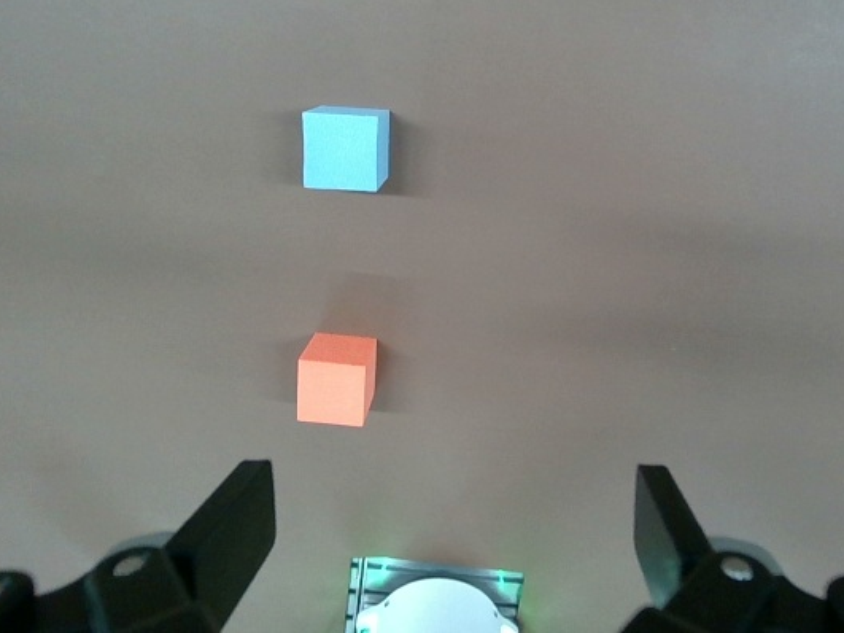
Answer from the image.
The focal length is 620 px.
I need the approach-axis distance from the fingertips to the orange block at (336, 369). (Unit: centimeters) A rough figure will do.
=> 37 cm
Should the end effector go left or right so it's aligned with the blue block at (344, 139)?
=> left
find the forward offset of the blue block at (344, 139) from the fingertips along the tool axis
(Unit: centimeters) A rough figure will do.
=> 33 cm
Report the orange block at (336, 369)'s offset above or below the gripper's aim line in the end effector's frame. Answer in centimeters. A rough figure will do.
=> 9 cm down
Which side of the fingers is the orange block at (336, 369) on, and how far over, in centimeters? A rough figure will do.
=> 13 cm to the left
